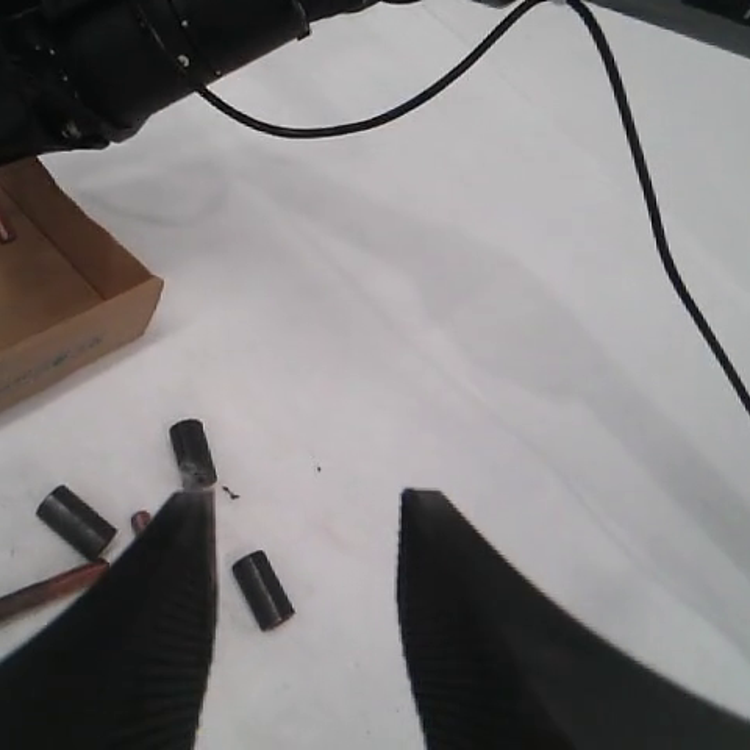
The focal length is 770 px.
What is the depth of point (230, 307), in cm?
47.3
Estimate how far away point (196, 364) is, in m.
0.44
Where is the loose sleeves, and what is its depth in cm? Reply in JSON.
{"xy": [263, 588], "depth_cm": 36.0}
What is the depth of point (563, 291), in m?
0.62
